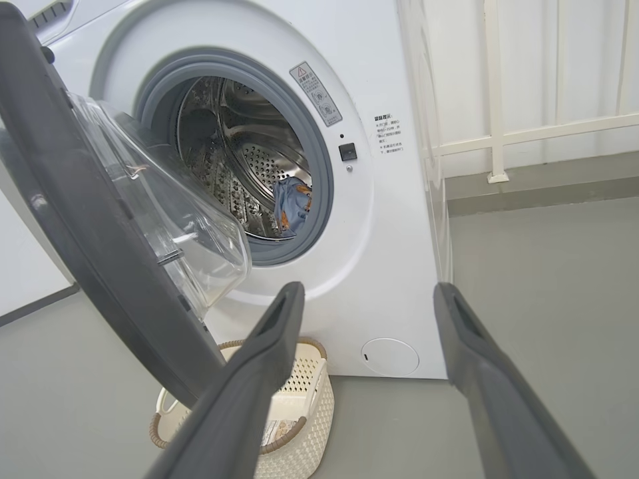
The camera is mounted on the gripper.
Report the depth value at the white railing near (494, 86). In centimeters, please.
96.5 centimeters, roughly.

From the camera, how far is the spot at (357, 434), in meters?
Maybe 0.538 meters.

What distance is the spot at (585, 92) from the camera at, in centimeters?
Close to 93.0 centimeters.

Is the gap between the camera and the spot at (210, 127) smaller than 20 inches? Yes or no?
No

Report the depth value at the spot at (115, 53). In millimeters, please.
452 millimeters from the camera.

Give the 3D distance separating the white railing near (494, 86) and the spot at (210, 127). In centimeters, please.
The distance is about 85.0 centimeters.

